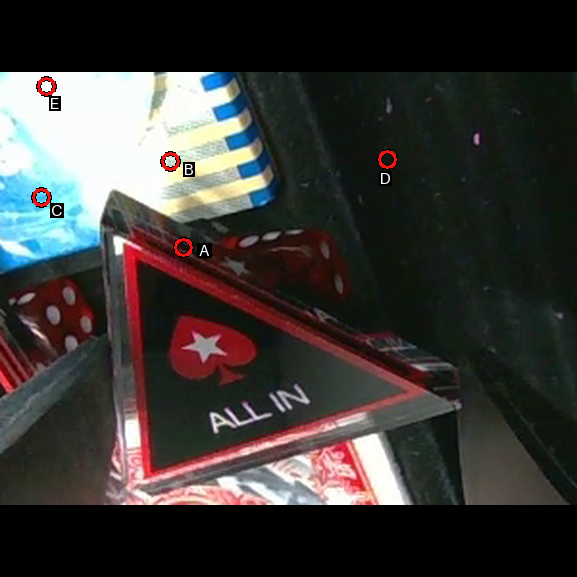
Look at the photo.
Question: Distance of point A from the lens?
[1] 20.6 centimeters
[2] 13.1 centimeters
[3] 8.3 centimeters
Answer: 2

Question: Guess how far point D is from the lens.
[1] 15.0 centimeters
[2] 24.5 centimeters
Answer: 1

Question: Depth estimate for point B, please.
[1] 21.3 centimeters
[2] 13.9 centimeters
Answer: 2

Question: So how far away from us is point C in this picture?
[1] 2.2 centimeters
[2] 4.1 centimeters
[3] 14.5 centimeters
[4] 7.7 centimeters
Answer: 3

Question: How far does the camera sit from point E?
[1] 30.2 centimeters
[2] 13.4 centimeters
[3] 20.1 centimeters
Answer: 2

